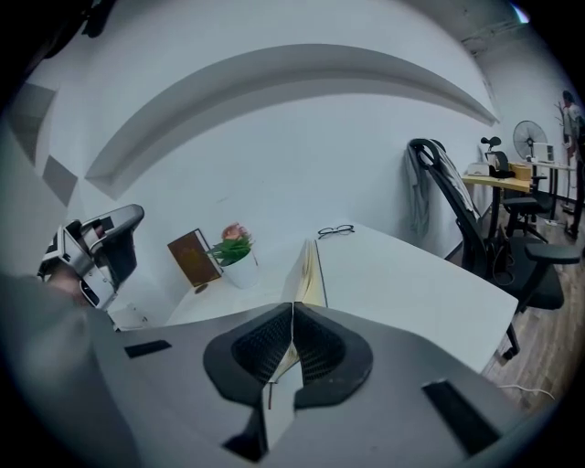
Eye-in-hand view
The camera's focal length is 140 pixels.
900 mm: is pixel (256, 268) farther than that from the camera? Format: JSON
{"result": false}
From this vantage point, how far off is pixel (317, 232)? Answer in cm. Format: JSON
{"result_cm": 57.4}
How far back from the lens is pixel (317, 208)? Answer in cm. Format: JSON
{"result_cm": 55.4}
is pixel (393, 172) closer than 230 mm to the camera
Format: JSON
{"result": false}
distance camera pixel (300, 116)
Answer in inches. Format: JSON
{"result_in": 17.5}
